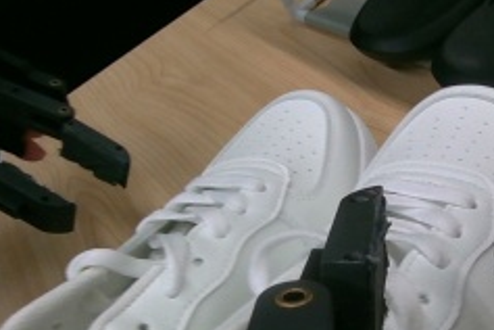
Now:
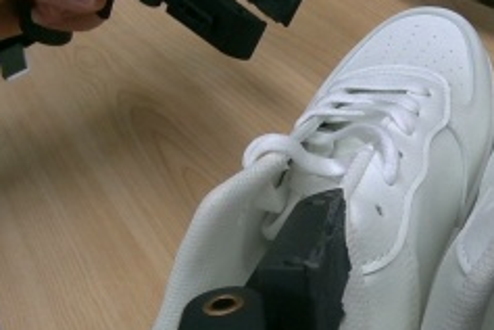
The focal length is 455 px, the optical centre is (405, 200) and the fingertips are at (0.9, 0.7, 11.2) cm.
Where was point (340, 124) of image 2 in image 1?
[183, 224]
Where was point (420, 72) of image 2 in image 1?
[267, 164]
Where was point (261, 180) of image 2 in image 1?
[72, 297]
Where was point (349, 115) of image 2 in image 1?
[183, 218]
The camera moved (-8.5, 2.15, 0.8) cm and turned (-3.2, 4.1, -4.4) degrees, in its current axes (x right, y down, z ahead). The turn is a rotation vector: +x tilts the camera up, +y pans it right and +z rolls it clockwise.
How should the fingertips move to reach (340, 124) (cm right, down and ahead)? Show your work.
In image 1: (183, 224)
Lens distortion: small
Corrected for the turn = (183, 224) rotated by (3.2, -4.1, 4.4) degrees = (141, 180)
Parallax in x = 141 − 340 = -199 px
Pixels from centre = 141 − 405 = -264 px
Depth = (focal length × move right − pixels from centre × move ahead) / parallax = (455 × (-8.5) − (-264) × 0.8) / (-199) = (-3867.5 − (-211.2)) / (-199) = -3656.3 / (-199) = 18.4 cm
Right of the camera = (x − centre x) × depth / focal length = (340 − 405) × 18.4 / 455 = -2.6 cm
Down from the camera = (y − centre y) × depth / focal length = (124 − 200) × 18.4 / 455 = -3.1 cm
Offset = (right, down, depth) − fingertips = (-2.6, -3.1, 18.4) − (0.9, 0.7, 11.2) = (-3.5, -3.8, 7.2) cm
Is that point where the fingertips would close? no
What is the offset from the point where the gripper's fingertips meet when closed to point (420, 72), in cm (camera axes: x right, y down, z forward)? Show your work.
In image 1: (267, 164)
Lens distortion: small
Corrected for the turn = (267, 164) rotated by (3.2, -4.1, 4.4) degrees = (234, 125)
Parallax in x = 234 − 420 = -186 px
Pixels from centre = 234 − 405 = -171 px
Depth = (focal length × move right − pixels from centre × move ahead) / parallax = (455 × (-8.5) − (-171) × 0.8) / (-186) = (-3867.5 − (-136.8)) / (-186) = -3730.7 / (-186) = 20.1 cm
Right of the camera = (x − centre x) × depth / focal length = (420 − 405) × 20.1 / 455 = 0.7 cm
Down from the camera = (y − centre y) × depth / focal length = (72 − 200) × 20.1 / 455 = -5.7 cm
Offset = (right, down, depth) − fingertips = (0.7, -5.7, 20.1) − (0.9, 0.7, 11.2) = (-0.2, -6.4, 8.9) cm
Is that point where the fingertips would close? no
